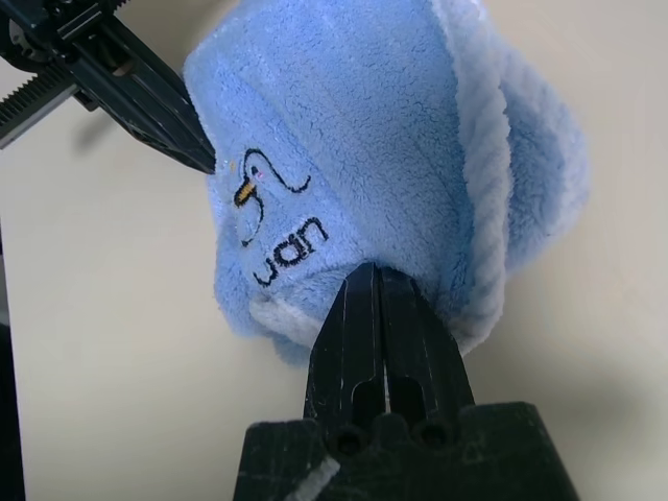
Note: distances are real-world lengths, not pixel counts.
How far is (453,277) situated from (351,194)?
38 mm

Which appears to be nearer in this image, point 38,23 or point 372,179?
point 372,179

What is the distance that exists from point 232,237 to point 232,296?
21mm

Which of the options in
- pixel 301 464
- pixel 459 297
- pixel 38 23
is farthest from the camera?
pixel 38 23

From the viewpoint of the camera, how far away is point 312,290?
128 millimetres

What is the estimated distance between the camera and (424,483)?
0.057 m

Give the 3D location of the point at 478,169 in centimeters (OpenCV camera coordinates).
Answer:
(3.8, -2.1, 10.5)

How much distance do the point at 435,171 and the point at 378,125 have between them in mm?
22

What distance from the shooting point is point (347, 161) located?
0.400ft

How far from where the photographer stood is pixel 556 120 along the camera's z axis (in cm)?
10.7

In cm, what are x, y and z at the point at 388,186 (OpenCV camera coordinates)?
(1.7, -1.8, 11.8)

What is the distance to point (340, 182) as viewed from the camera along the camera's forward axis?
0.403ft

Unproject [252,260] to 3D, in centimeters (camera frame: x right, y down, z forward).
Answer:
(-2.5, 0.3, 13.4)

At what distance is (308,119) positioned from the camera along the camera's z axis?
0.126 m

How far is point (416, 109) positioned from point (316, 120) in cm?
3.0

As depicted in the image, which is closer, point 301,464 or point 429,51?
point 301,464

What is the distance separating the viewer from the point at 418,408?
0.081m

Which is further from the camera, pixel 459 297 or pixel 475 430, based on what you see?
pixel 459 297

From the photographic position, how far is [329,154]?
124mm

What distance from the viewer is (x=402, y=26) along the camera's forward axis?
116mm

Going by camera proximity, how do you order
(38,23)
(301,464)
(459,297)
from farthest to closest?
(38,23)
(459,297)
(301,464)

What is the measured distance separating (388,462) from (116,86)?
0.612ft

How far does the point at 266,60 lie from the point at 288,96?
1.4 centimetres
